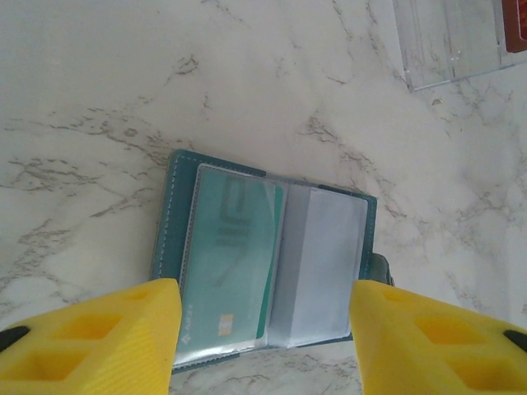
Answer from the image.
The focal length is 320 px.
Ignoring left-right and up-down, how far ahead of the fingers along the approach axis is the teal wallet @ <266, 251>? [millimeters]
69 mm in the pointing direction.
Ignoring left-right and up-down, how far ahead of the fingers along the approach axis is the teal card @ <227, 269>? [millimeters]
53 mm in the pointing direction.
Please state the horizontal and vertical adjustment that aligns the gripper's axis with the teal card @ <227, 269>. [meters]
Shift 0.019 m to the left and 0.038 m down.
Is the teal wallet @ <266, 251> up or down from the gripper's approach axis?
Shift down.
